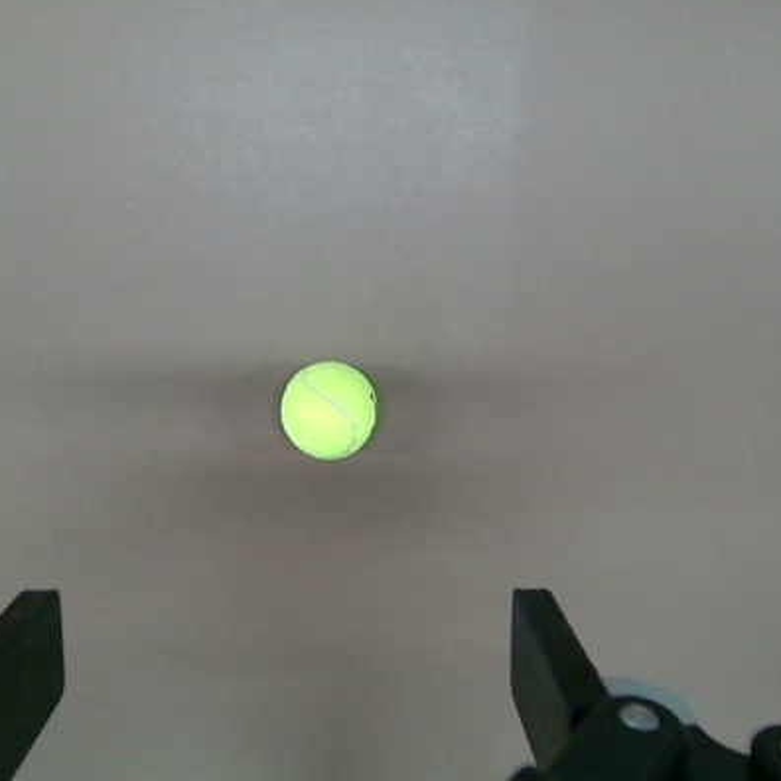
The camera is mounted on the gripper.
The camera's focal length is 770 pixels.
Which way is the tennis ball from the fingertips, left or right, and how far? 0.7 centimetres right
Along the gripper's forward direction, how far do the fingertips have left to the tennis ball? about 29.4 centimetres
